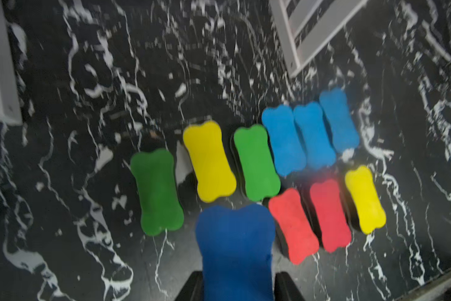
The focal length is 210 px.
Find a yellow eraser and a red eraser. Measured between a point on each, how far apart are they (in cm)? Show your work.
Yellow eraser: at (202, 137), depth ~ 20.3 cm
Red eraser: at (286, 209), depth ~ 21.4 cm
Offset across the image ~ 10.9 cm
Depth offset = 21.4 - 20.3 = 1.1 cm
Straight-line distance = sqrt(offset across the image**2 + depth offset**2) = sqrt(10.9**2 + 1.1**2) = 11.0 cm
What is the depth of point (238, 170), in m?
0.22
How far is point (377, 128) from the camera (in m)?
0.28
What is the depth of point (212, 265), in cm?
8.9
